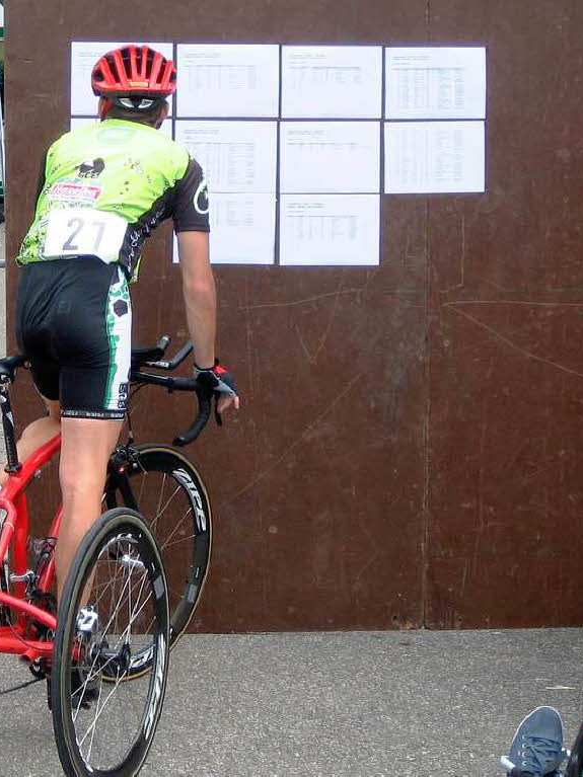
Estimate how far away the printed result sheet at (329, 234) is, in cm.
499.6
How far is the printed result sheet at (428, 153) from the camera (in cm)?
497.7
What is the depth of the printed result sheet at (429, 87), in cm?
493.8
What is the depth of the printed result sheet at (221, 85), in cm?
490.2
